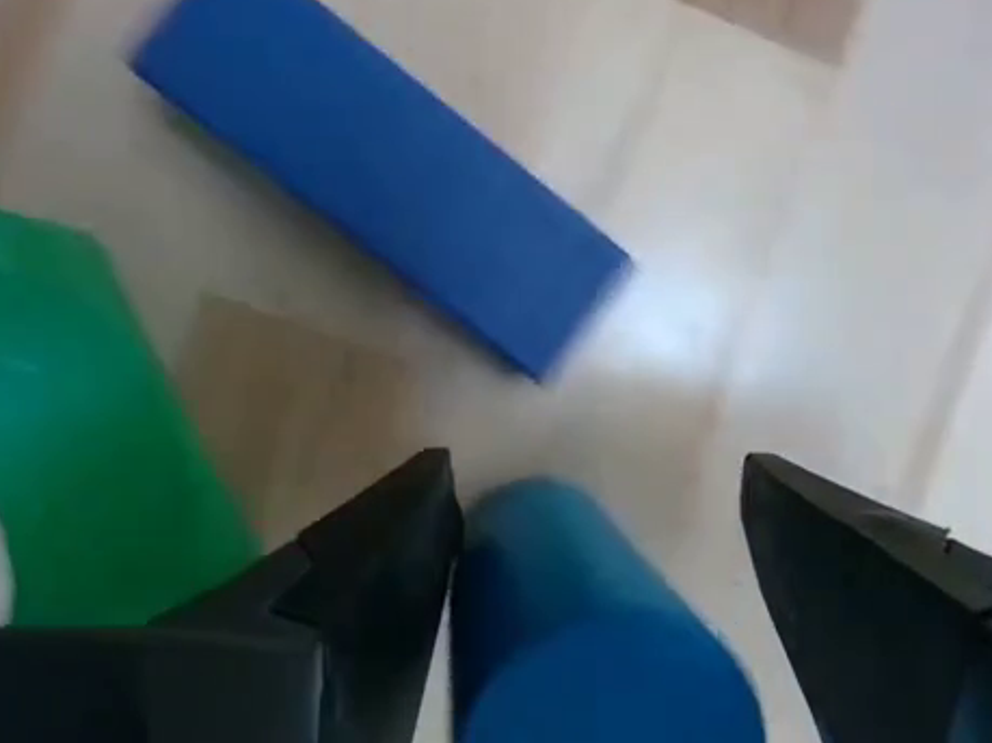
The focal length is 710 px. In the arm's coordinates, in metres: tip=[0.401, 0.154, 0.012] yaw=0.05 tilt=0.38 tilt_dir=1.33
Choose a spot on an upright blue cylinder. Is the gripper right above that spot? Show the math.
Upright blue cylinder: at (580, 638)
Spot straight below the gripper: (592, 467)
Offset right in the picture ≈ -0.011 m
Offset up in the picture ≈ -0.006 m
Picture right, in the arm's axes = (cos(yaw), sin(yaw)) = (cos(0.05), sin(0.05)) = (0.999, 0.050)
Picture up, in the arm's axes = (-sin(yaw), cos(yaw)) = (-0.050, 0.999)
Move = offset right × picture right + offset up × picture up = -0.011 × (0.999, 0.050) + (-0.006) × (-0.050, 0.999) = (-0.011, -0.007) m
Goal = tip + move = (0.401, 0.154) + (-0.011, -0.007) = (0.390, 0.147) m
Length of the move = √((-0.011)² + (-0.007)²) = 0.013 m
Lined up (within 0.02 m)? 0.013 < 0.02, so yes
